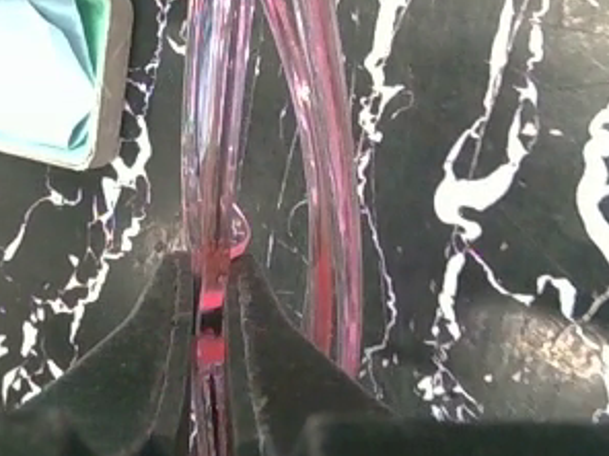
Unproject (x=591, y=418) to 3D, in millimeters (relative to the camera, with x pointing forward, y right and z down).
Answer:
(238, 79, 53)

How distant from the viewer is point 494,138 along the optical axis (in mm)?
239

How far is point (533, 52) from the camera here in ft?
0.76

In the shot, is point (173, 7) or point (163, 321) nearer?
point (163, 321)

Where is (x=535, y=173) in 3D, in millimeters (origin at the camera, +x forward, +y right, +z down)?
(236, 65, -16)

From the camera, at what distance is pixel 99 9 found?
280 mm

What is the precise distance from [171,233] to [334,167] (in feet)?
0.50

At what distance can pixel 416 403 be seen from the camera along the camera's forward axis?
25.9cm

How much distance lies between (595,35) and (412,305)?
0.309 ft

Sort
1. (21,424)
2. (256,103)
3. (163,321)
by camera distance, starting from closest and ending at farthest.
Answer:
(21,424) → (163,321) → (256,103)

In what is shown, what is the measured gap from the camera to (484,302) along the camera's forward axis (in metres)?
0.25

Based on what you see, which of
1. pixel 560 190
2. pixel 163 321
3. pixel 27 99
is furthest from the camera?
pixel 27 99

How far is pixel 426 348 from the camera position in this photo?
255 mm

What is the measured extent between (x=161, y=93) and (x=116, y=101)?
1.8 centimetres

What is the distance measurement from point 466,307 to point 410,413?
0.04 meters

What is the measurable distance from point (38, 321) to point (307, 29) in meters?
0.23

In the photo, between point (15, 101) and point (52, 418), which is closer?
point (52, 418)

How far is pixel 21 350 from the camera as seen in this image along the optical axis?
1.072 ft

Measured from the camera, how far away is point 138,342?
9.9cm

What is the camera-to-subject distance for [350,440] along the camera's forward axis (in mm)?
34

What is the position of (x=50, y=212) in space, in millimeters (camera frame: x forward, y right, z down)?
(313, -101, -6)

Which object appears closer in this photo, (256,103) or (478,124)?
(478,124)

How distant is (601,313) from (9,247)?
0.731 ft
